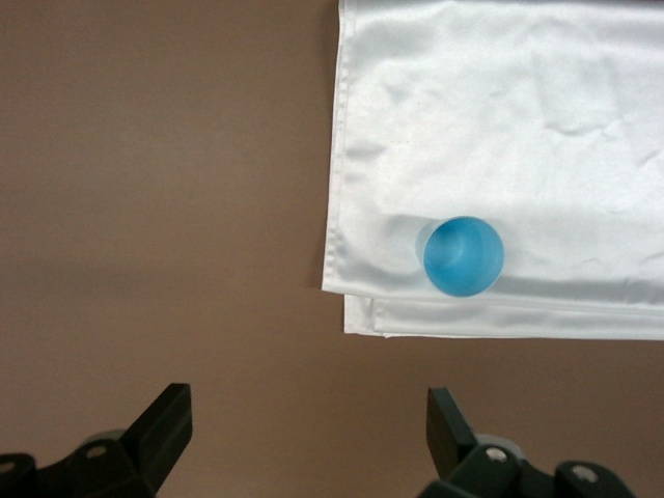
### How far forward is the shiny white cloth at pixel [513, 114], measured from the fingertips along where the gripper points?
1) 21.9 in 2) 11.0 in
2) 11.0 in

### fingers -> the blue cup: lateral, vertical, depth?
1) left: 5.9 in / up: 1.6 in / forward: 11.0 in 2) left: 5.9 in / down: 1.6 in / forward: 11.0 in 3) right: 5.9 in / down: 1.6 in / forward: 11.0 in 4) right: 5.9 in / up: 1.6 in / forward: 11.0 in
4) right: 5.9 in / up: 1.6 in / forward: 11.0 in

### In the hand cam, gripper up or down to aim squarely at the shiny white cloth?
1) down 2) up
2) up

### Left/right offset of the shiny white cloth with respect to the end effector?
1) right: 7.8 in 2) left: 7.8 in
1) right: 7.8 in

